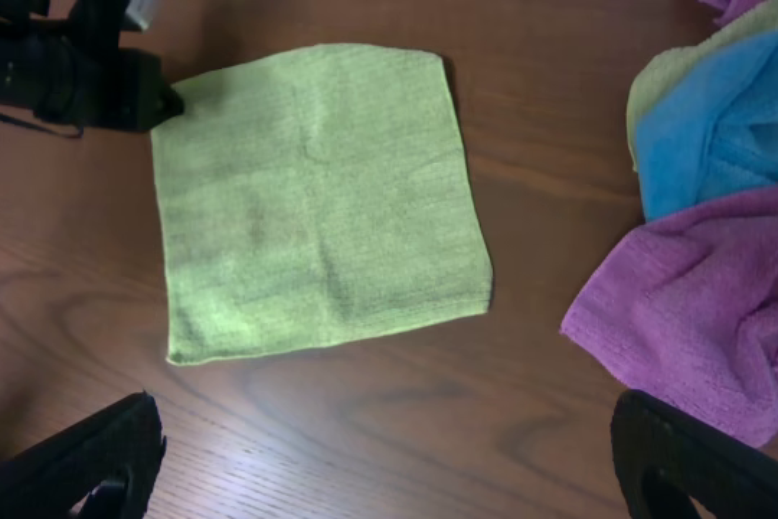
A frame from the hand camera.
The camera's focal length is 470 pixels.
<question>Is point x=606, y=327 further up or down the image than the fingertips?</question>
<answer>up</answer>
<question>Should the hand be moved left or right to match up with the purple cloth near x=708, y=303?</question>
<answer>right</answer>
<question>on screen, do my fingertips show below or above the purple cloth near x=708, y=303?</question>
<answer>below</answer>
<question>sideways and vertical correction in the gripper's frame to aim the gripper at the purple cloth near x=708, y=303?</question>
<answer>right 22.8 cm, then down 9.2 cm</answer>
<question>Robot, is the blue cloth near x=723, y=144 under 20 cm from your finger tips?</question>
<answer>nope</answer>
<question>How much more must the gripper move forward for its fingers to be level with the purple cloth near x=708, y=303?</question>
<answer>21.0 cm</answer>
